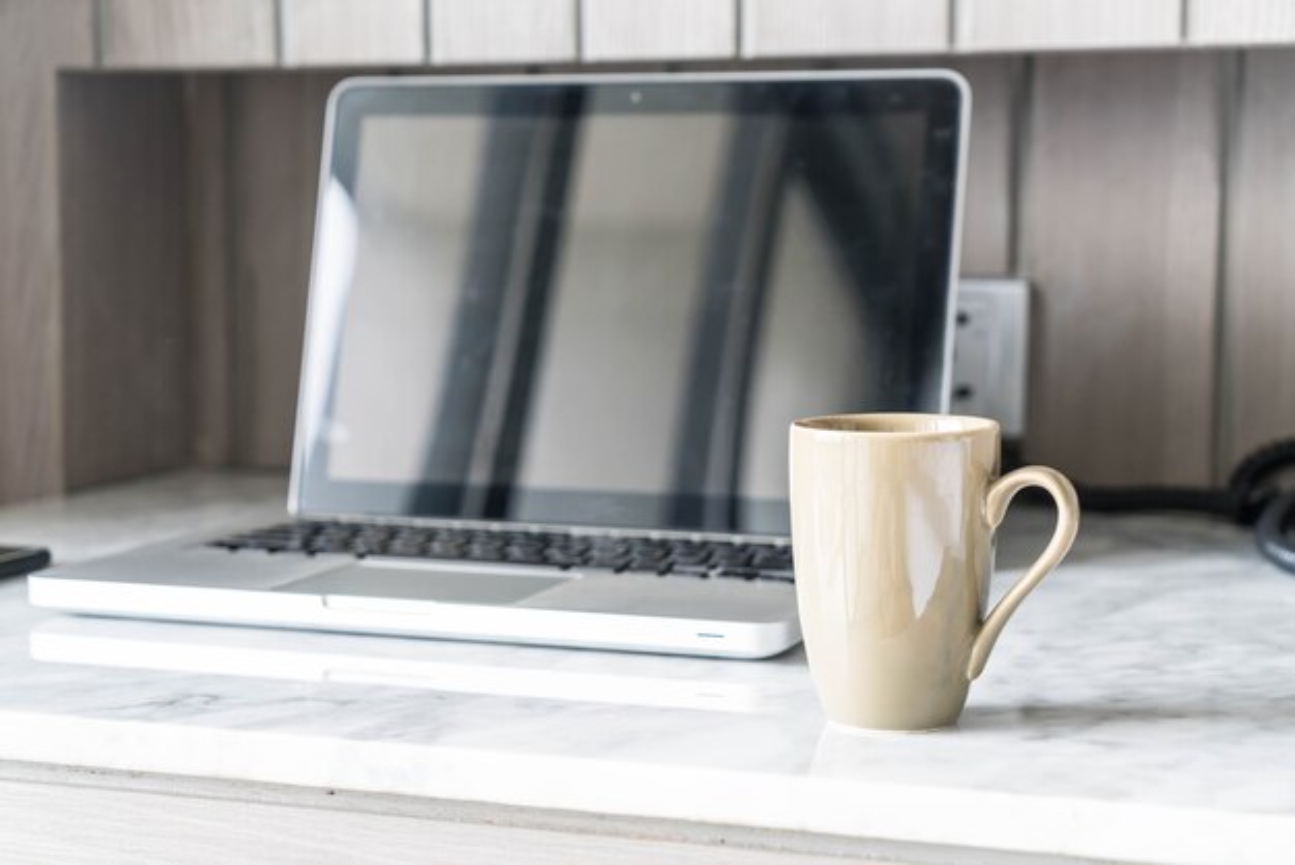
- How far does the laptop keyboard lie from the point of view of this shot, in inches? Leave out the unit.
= 43.9
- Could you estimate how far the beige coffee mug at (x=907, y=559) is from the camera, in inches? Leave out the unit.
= 34.7
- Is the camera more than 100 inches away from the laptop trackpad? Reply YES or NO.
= NO
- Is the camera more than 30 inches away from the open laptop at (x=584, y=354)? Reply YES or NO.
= YES
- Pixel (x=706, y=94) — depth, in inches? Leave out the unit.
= 46.5
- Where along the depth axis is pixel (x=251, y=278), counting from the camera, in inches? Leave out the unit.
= 57.1
